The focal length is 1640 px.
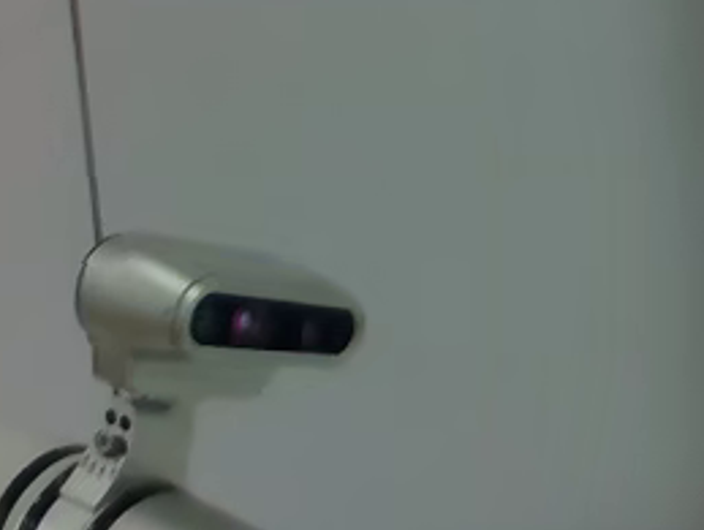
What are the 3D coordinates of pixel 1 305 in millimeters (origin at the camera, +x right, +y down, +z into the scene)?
(-177, 21, 857)

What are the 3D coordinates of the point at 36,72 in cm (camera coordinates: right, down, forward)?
(-15.8, -9.7, 85.7)

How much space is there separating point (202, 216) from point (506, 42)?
20.3cm

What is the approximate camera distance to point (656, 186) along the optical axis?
97.4 centimetres

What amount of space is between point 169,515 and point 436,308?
0.438 m

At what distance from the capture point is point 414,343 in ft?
3.054

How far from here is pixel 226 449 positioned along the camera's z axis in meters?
0.899

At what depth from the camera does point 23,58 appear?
2.803 ft

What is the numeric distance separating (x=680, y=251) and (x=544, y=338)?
0.103 metres

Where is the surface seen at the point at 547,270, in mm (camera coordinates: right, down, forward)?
(114, 3, 955)

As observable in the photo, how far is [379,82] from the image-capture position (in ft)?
3.004

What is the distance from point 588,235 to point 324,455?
0.666 ft

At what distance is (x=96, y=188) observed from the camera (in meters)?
0.870

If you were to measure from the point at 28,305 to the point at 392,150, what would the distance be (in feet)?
0.702

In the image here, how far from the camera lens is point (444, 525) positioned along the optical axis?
942 mm

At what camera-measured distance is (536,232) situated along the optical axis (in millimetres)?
951

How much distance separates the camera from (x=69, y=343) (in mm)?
869

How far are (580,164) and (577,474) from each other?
0.604 ft
